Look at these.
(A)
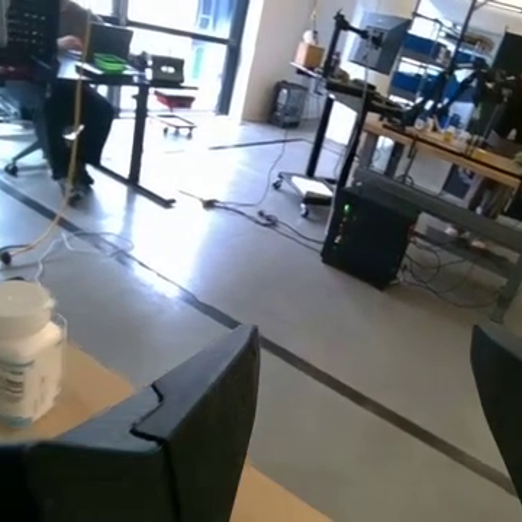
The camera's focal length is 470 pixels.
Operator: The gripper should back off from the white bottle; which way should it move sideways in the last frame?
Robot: right
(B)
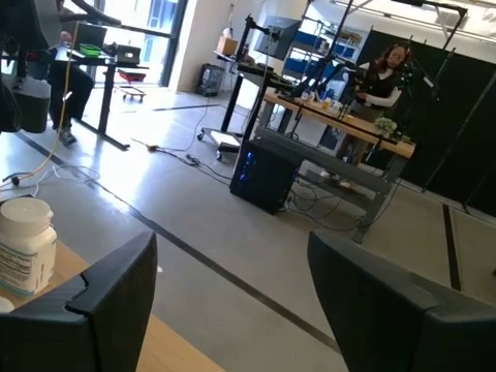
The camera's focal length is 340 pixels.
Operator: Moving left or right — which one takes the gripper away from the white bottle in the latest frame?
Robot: right
